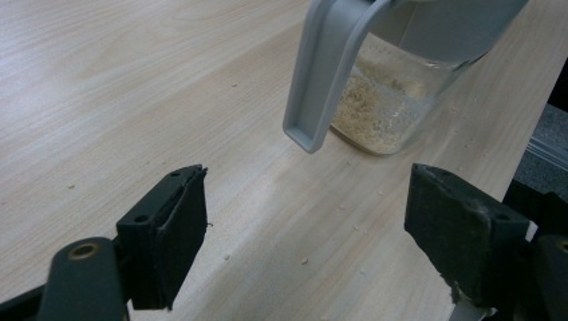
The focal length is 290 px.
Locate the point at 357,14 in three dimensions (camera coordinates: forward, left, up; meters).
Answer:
(0.098, -0.025, 0.050)

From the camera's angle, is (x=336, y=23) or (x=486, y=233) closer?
(x=486, y=233)

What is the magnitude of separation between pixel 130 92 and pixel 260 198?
0.110 meters

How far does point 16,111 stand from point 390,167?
218 mm

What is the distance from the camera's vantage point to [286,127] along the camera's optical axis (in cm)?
14.3

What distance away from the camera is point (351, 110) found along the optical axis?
157mm

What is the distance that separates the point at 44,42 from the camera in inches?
7.92

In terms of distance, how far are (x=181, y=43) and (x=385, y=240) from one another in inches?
7.57

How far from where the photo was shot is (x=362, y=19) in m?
0.095

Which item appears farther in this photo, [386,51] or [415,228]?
[386,51]

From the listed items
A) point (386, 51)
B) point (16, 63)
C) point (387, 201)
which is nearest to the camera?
point (386, 51)

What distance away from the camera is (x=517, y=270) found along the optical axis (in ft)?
0.206

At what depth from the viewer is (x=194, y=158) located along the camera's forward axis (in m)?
0.160

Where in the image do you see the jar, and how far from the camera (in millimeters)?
(382, 106), 145 millimeters

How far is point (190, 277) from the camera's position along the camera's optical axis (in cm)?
12.6

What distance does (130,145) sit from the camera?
0.528 feet

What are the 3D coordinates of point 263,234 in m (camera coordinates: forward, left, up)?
(0.140, 0.010, -0.036)

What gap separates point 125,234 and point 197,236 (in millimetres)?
28
